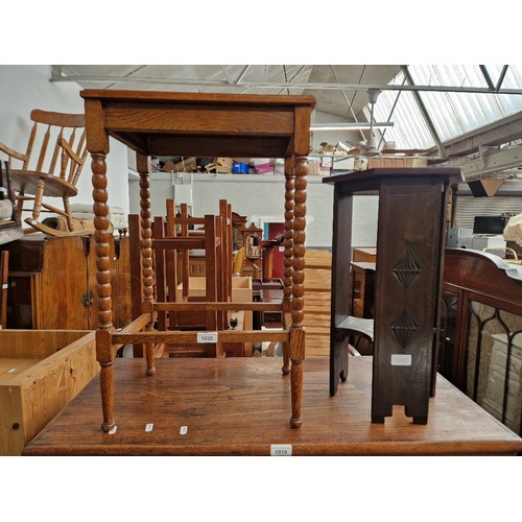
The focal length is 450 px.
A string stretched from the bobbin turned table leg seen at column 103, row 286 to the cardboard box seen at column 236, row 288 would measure 98 centimeters.
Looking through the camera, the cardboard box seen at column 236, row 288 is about 192 centimeters away.
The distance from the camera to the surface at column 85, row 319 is 172 centimeters.
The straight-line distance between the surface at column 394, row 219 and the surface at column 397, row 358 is 31 centimeters.
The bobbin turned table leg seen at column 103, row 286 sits 96 centimeters from the camera.
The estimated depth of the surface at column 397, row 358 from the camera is 99 centimeters.
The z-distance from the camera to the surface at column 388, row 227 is 96 centimeters.
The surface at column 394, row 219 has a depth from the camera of 96 centimeters.
